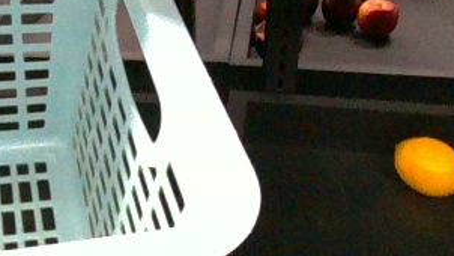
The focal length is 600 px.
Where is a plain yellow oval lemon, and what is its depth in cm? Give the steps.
Pixel: (429, 167)
Edge pixels: (430, 137), (430, 198)
Size in pixels = 198 - 137 = 61 px
Physical size ~ 8.1 cm
Distance from the camera = focal length * physical size / size in pixels = 600 * 8.1 / 61 = 79.7 cm
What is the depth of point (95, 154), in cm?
39.9
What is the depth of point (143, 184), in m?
0.289
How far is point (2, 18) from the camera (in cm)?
40.8
